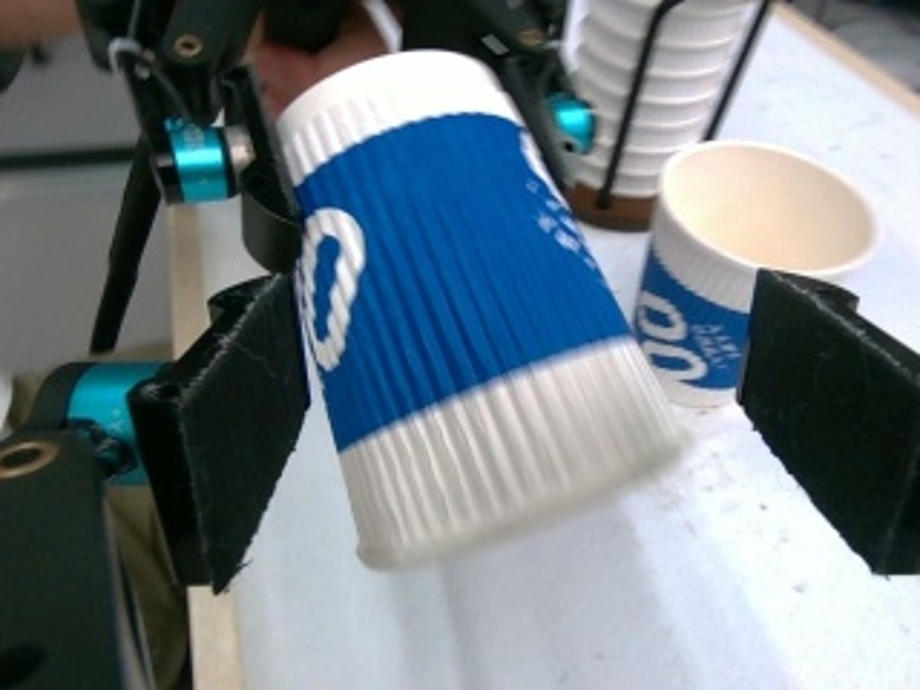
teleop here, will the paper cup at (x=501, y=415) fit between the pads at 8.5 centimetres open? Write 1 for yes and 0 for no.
1
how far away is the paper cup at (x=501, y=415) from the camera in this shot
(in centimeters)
10.4
